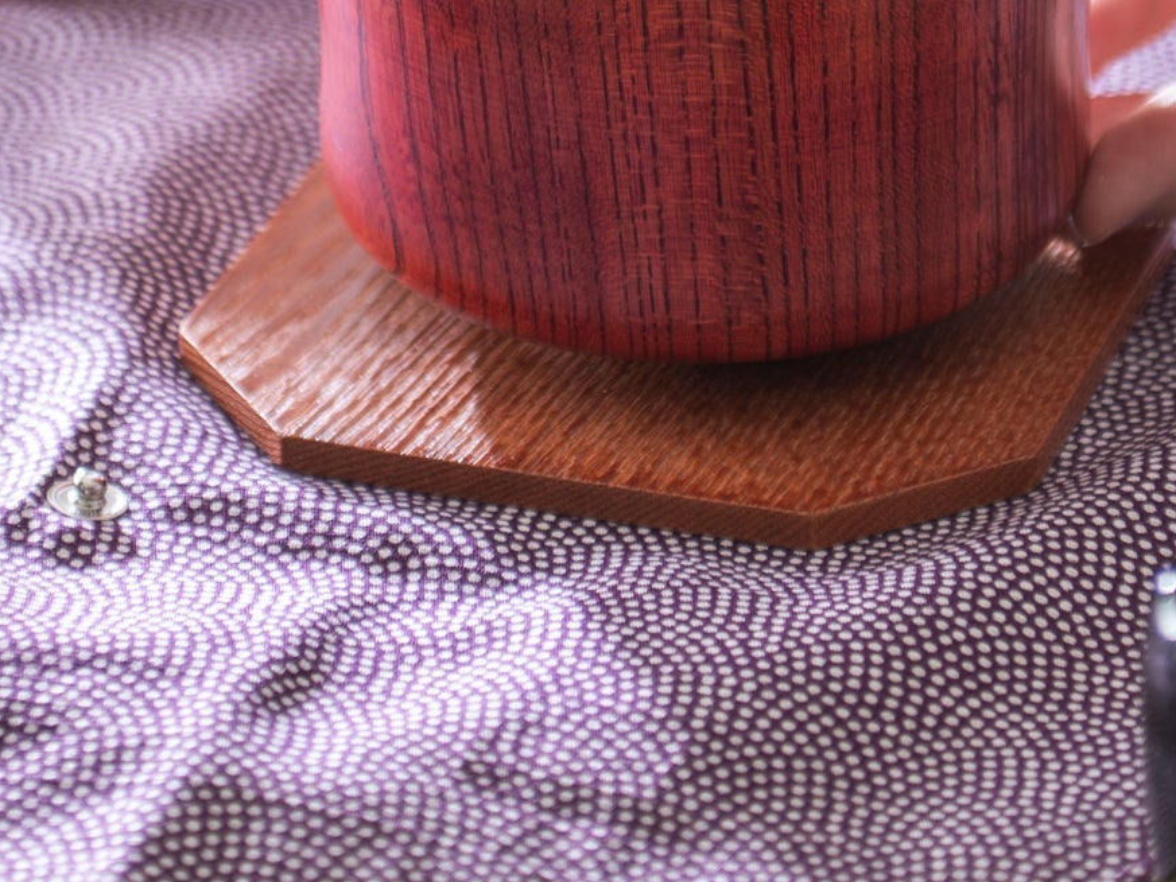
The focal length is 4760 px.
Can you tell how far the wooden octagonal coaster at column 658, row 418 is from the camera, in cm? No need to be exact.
Approx. 69 cm.
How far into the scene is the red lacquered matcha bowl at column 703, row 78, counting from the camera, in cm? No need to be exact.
Approx. 65 cm.
